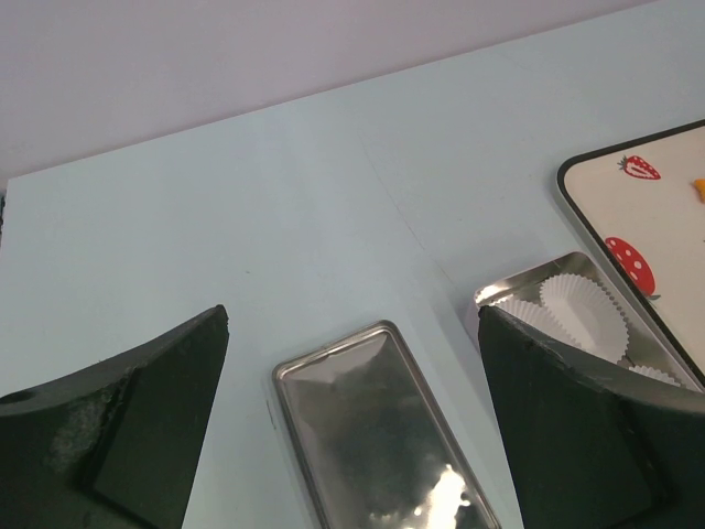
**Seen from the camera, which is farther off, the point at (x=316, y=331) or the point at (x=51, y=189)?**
point at (x=51, y=189)

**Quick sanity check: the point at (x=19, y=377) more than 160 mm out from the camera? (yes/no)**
Yes.

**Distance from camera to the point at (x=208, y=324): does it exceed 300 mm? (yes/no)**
No.

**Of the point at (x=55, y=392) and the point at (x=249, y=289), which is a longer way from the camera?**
point at (x=249, y=289)

